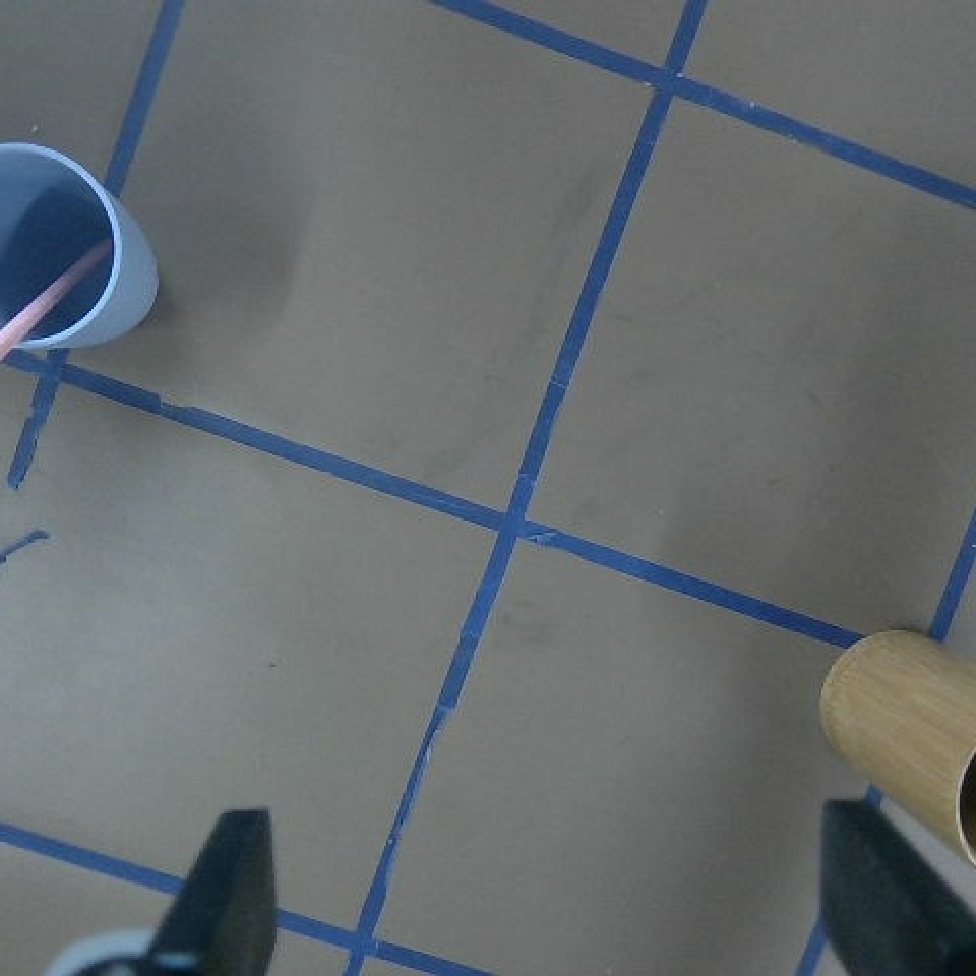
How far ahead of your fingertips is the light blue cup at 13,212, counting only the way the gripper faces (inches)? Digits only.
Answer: 10.9
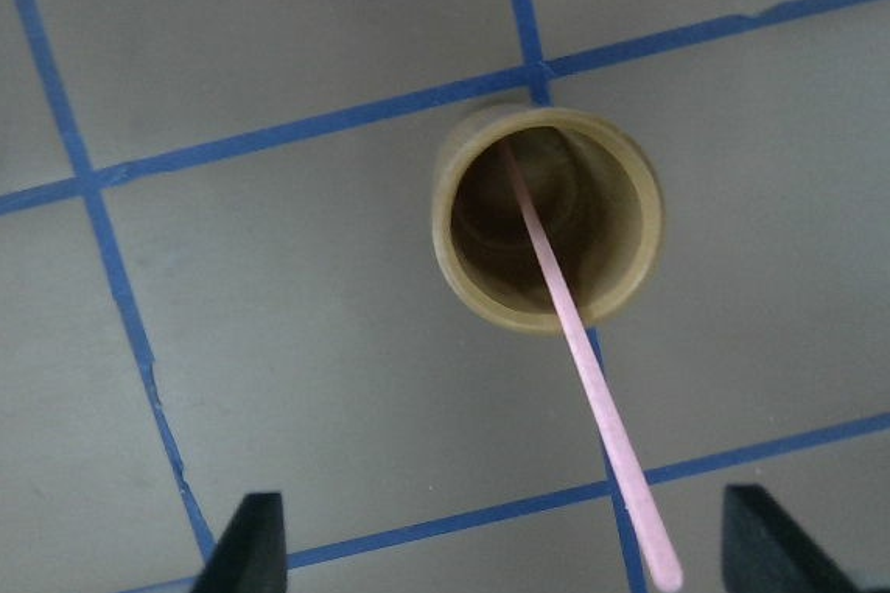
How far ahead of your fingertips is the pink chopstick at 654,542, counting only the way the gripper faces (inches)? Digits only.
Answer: 1.1
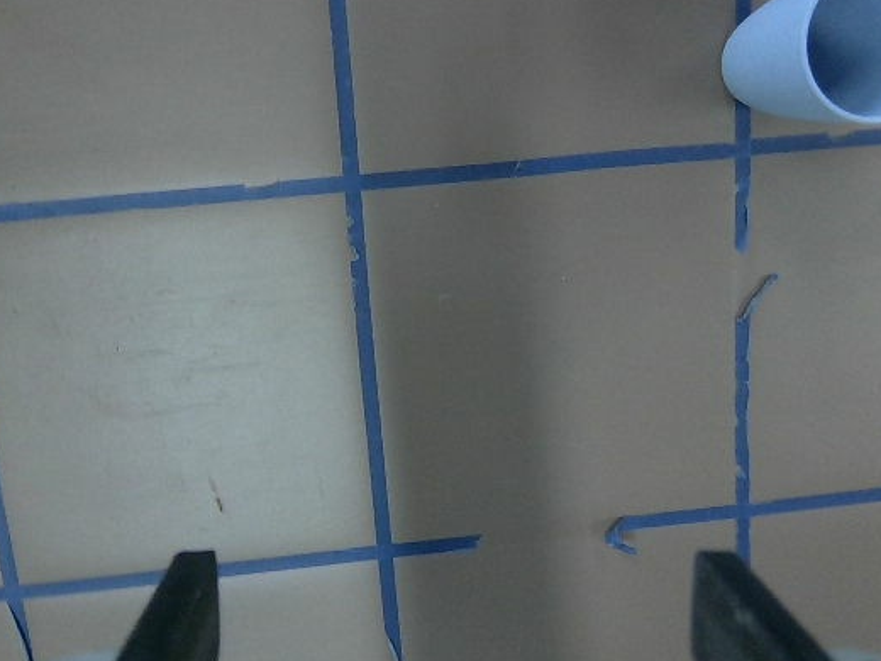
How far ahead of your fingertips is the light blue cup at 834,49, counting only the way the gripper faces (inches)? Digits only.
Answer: 12.4
